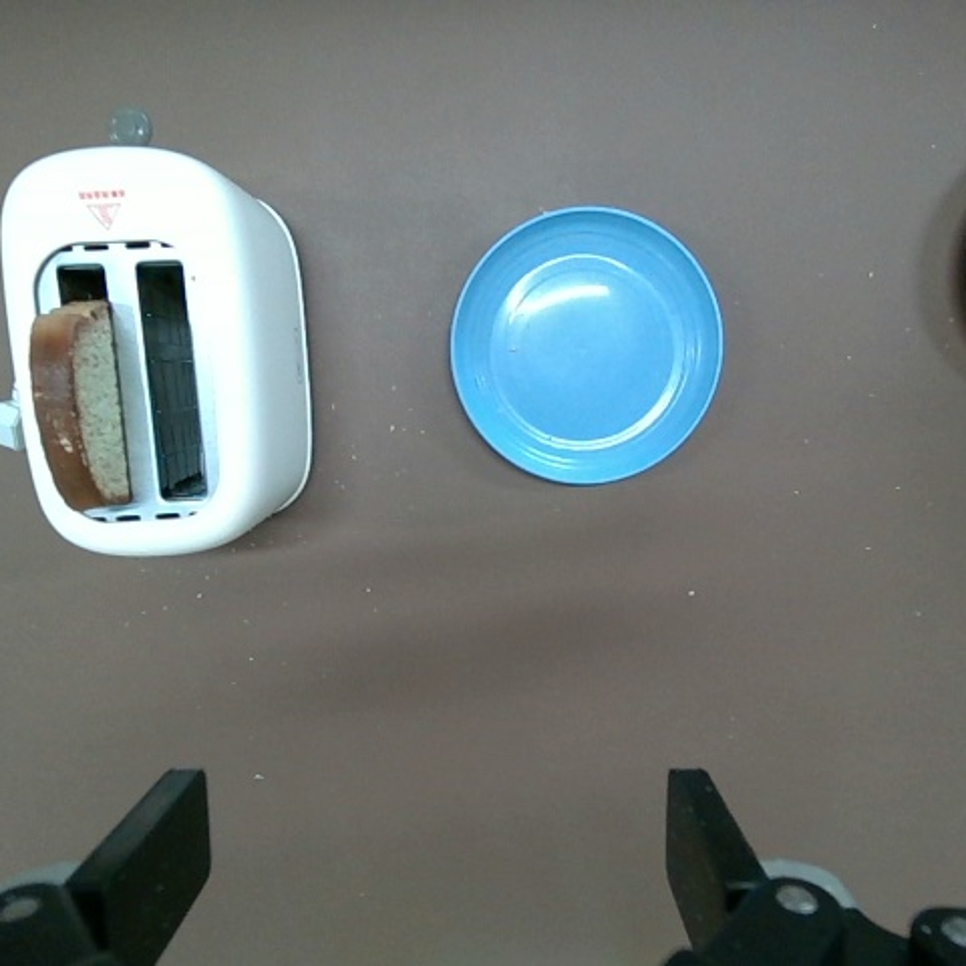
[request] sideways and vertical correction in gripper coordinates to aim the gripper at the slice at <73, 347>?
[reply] left by 18.8 centimetres, up by 11.3 centimetres
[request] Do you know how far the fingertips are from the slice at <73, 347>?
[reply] 30.7 centimetres
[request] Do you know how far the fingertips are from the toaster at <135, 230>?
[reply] 36.1 centimetres
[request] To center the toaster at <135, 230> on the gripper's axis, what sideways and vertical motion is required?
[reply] left by 17.7 centimetres, up by 17.8 centimetres
